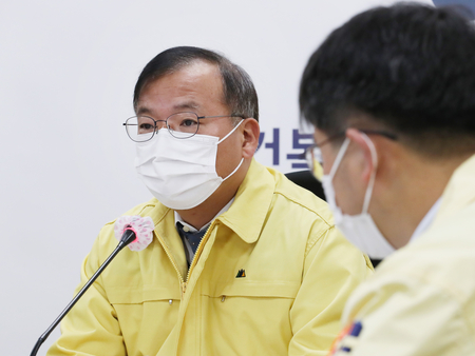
| nearer to lens (the white mask on blurred man at [362, 220] / the microphone at [127, 237]) | white mask on blurred man |
| the black-framed eyeglasses at [172, 123] distance to camera (centimeters) | 129.2 |
| camera-nearest of the spot at pixel [54, 220] and the mask ear loop at [373, 173] | mask ear loop at [373, 173] |
| farther target (the spot at pixel [18, 127], the spot at pixel [341, 166]) | spot at pixel [18, 127] |
